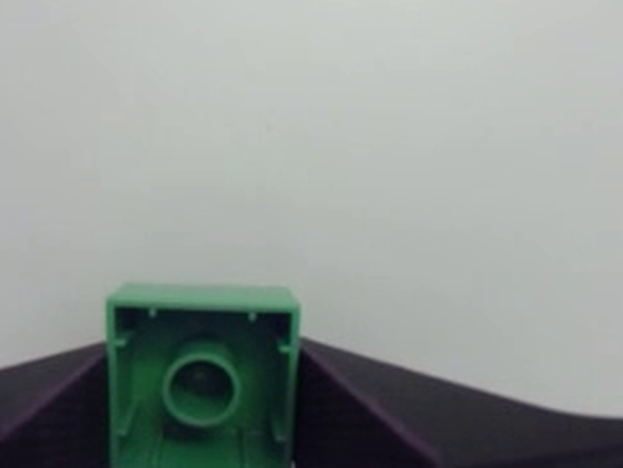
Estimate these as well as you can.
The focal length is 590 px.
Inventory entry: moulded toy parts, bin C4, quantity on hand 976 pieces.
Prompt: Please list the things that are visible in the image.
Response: Green plastic brick, dark gripper fingers, pale surface.

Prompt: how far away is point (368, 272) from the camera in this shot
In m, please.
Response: Estimated at 0.140 meters.

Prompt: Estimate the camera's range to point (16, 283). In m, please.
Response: Roughly 0.131 meters.

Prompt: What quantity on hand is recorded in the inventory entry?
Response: The recorded quantity on hand is 976 pieces.

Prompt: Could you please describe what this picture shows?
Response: A hollow green plastic toy brick with a round tube inside is positioned between two dark gripper fingers against a plain pale surface.

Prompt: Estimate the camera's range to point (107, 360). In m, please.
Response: Roughly 0.094 meters from the viewpoint.

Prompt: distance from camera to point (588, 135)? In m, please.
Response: The camera is 0.146 meters from point (588, 135).

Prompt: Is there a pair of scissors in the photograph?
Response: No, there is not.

